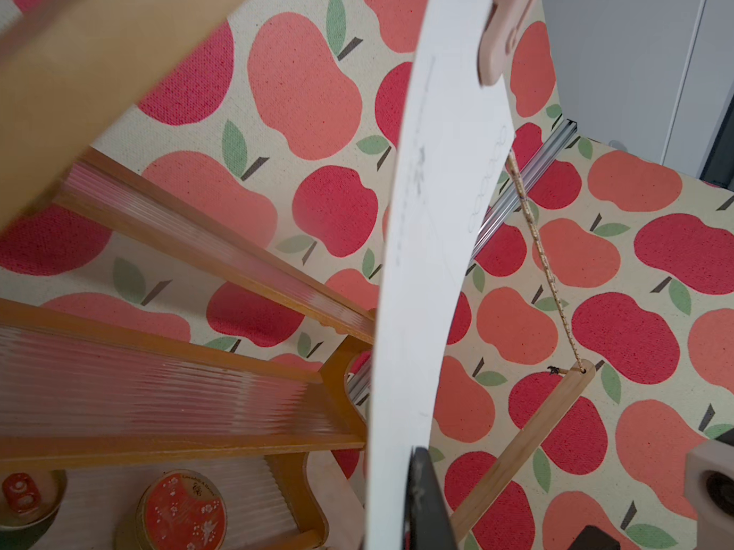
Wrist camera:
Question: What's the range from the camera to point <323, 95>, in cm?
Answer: About 49.4 cm.

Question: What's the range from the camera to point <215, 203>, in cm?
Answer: About 48.2 cm.

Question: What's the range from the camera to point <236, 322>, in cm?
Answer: About 61.3 cm.

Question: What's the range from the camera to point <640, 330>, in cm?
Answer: About 64.4 cm.

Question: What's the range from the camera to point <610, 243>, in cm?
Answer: About 72.5 cm.

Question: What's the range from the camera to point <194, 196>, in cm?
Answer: About 46.1 cm.

